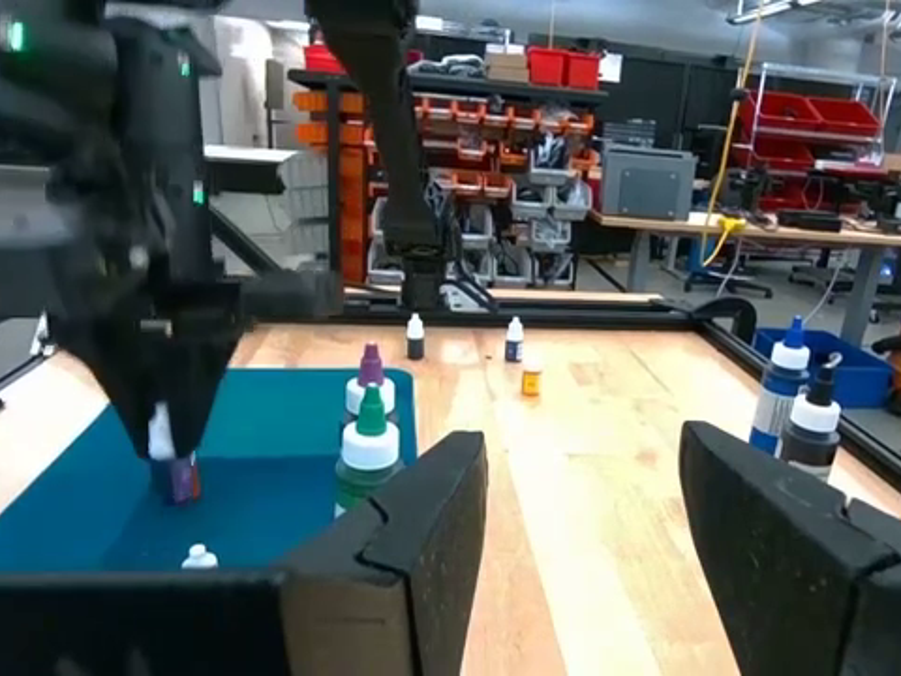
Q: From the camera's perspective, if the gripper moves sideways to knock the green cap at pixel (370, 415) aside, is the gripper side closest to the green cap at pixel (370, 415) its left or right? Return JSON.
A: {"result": "left"}
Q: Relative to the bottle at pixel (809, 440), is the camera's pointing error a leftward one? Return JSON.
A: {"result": "yes"}
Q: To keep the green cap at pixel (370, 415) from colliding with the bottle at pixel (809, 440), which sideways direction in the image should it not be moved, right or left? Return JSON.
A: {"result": "right"}
